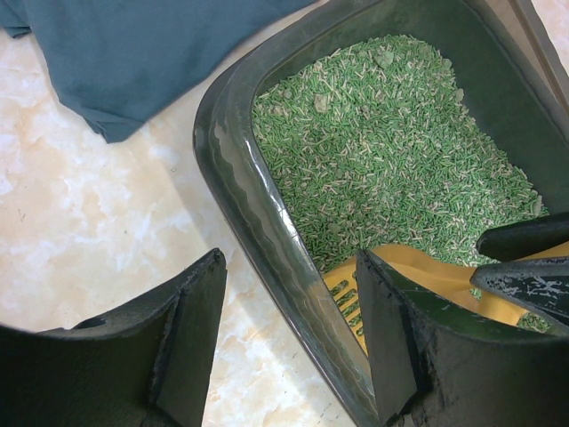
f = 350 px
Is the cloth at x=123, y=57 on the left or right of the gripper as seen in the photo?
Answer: I'm going with left.
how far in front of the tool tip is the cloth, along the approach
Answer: Approximately 7.1 inches.
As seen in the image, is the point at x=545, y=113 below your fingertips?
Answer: No.
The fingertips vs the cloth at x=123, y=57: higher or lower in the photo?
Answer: In the photo, the fingertips appear lower than the cloth at x=123, y=57.
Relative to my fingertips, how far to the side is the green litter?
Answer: Something like 2.9 inches right.
